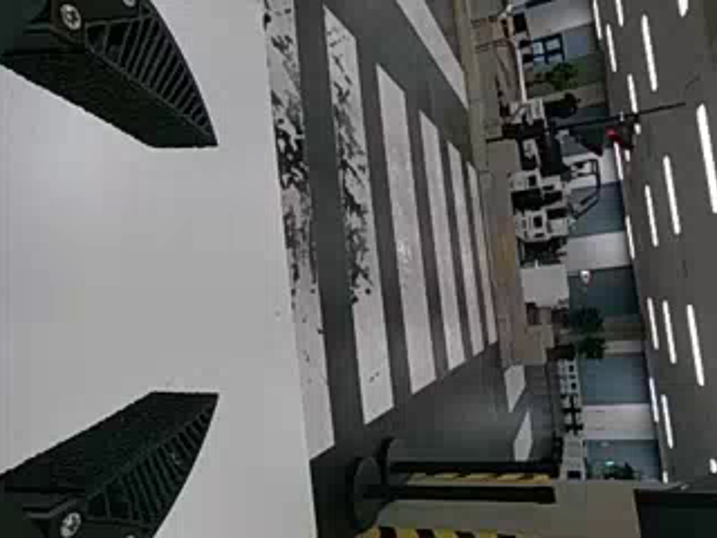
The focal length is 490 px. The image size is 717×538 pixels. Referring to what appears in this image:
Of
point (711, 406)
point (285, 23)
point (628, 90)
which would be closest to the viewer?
point (285, 23)

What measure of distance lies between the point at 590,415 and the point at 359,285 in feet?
43.824

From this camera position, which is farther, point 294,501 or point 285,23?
point 285,23

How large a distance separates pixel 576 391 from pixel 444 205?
11.435m

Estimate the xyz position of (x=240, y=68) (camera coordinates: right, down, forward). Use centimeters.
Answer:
(-14.4, -24.8, 60.8)

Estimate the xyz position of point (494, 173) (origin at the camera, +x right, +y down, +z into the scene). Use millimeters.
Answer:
(1992, -1396, 7008)

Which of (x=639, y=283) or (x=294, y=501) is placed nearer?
(x=294, y=501)

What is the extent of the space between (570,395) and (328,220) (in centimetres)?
1354.1

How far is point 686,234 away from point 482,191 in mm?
3229

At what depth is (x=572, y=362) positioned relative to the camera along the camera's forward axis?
45.300 feet

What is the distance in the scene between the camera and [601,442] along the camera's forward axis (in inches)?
523.31

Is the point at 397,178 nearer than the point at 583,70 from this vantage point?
Yes

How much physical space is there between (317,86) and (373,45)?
1.105 metres

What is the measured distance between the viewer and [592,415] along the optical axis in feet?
44.175

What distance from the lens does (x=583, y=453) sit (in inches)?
466.50

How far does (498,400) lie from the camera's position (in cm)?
577.2

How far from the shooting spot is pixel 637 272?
12.667m

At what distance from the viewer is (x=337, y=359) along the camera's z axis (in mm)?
2308

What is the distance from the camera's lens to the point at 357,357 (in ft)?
8.231

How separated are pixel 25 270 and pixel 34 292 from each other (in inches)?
0.66

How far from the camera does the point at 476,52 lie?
257.77 inches

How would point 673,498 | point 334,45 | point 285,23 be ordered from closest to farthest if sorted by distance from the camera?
point 673,498 < point 285,23 < point 334,45

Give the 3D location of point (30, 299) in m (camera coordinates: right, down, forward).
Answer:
(-0.230, 0.021, 0.356)
